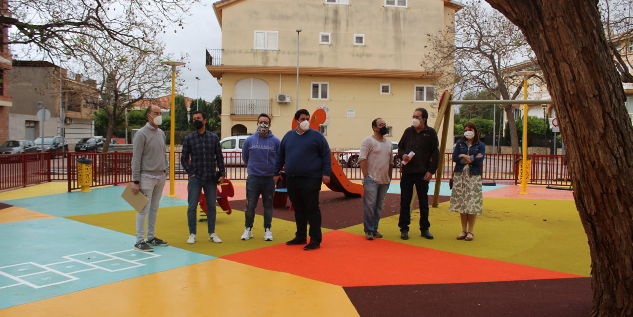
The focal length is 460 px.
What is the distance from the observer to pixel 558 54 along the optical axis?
10.3ft

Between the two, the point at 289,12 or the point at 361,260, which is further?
the point at 289,12

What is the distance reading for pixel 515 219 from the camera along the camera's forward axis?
896cm

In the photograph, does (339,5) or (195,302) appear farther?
(339,5)

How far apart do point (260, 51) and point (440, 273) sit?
26.3 m

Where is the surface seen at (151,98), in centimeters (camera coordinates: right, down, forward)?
(-781, -281, 2183)

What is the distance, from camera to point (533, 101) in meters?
7.91

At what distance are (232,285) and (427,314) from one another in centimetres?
198

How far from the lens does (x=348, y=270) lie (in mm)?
5387

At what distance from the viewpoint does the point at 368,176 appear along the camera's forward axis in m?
7.12

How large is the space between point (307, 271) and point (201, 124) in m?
2.78

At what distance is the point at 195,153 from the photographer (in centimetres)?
665

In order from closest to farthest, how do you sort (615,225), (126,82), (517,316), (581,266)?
(615,225) → (517,316) → (581,266) → (126,82)

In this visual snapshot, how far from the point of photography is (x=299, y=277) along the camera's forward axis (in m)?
5.09

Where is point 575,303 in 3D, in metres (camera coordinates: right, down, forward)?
(2.32, 1.30, 4.14)

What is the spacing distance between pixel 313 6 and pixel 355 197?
21533 millimetres

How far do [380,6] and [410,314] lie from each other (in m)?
29.2

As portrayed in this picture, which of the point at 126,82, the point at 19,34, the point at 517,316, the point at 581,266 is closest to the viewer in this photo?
the point at 517,316

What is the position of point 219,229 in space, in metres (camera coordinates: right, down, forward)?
(-1.64, 1.19, 7.82)

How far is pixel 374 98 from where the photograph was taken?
102ft

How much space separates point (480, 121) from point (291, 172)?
174 feet

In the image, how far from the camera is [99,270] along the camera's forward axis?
17.2 feet

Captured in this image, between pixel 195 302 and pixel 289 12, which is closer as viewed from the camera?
pixel 195 302
